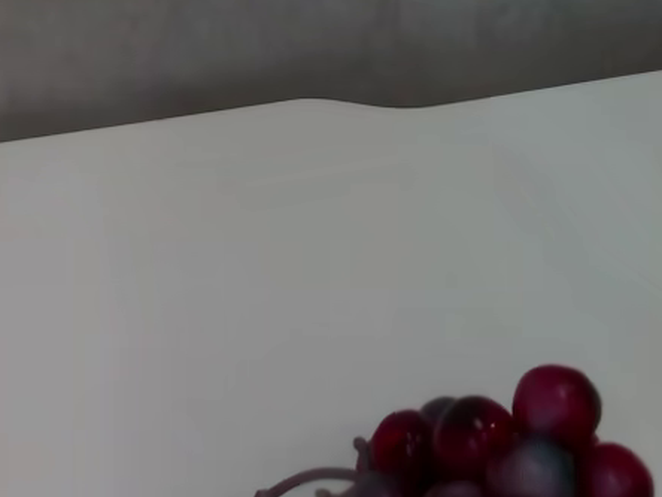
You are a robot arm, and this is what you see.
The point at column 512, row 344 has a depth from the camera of 31 cm.
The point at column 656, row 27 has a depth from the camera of 47 cm.
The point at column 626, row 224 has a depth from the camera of 36 cm.
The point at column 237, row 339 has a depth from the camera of 32 cm.
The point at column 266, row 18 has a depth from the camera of 42 cm.
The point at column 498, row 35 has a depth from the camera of 45 cm.
